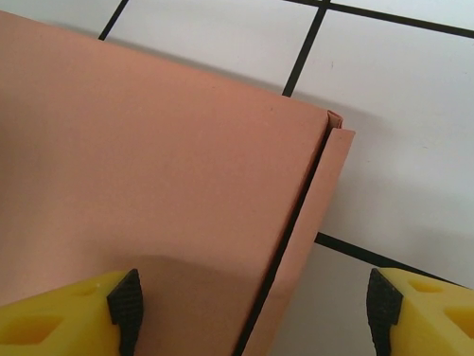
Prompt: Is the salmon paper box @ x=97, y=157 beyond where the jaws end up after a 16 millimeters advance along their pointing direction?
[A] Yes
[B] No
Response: A

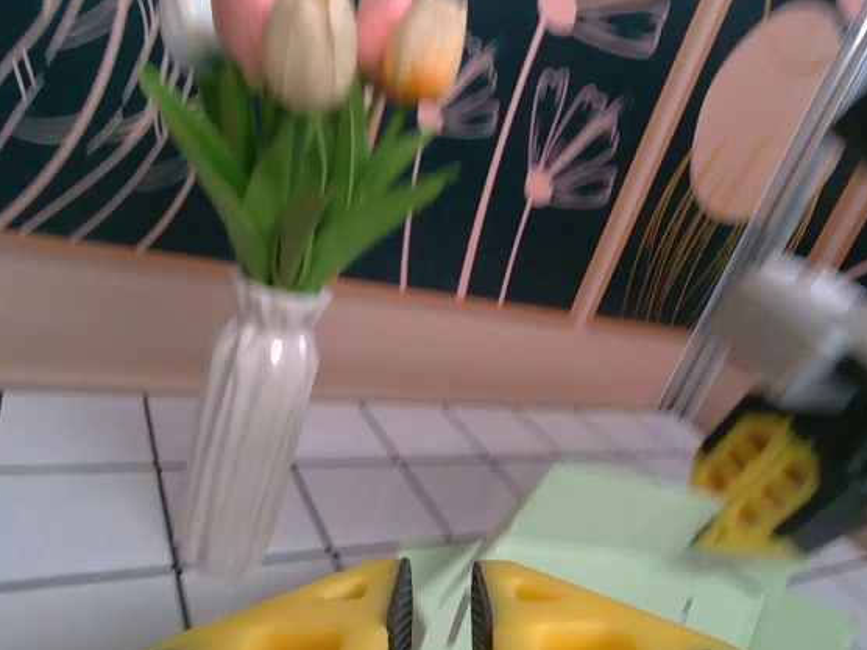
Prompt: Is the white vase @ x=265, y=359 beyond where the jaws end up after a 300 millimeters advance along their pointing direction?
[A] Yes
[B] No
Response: B

